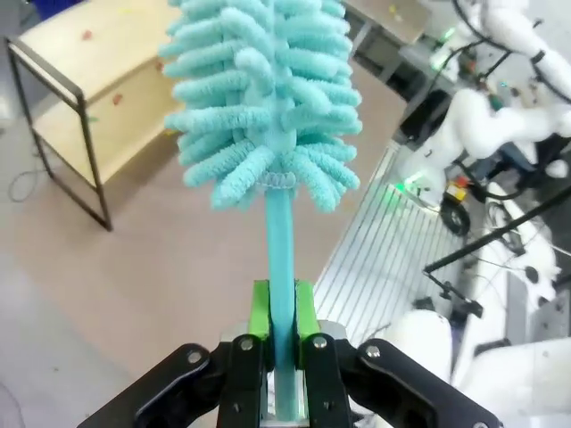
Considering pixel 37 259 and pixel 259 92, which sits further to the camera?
pixel 37 259

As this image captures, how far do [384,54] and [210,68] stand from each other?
3.567m

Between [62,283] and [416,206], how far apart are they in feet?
3.580

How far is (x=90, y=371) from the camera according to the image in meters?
0.548

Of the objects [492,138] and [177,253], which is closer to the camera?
[177,253]

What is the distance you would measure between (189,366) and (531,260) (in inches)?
58.60

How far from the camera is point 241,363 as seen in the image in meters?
0.095

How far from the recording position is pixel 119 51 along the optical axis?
0.334 m

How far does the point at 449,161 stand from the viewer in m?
0.992

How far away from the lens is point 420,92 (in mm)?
1930

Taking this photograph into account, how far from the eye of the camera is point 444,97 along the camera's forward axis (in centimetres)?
228.3

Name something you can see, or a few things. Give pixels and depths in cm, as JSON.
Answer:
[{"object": "teal fluffy duster", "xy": [262, 97], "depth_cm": 10.4}]

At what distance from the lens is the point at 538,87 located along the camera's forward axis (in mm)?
755

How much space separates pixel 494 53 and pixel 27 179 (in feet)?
10.873

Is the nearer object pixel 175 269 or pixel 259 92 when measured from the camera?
pixel 259 92

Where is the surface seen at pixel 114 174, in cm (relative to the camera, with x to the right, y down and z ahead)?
(-26.8, -7.0, 45.7)

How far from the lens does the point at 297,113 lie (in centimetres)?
10.5

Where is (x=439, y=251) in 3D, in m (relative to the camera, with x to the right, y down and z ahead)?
(0.549, 0.115, 1.068)
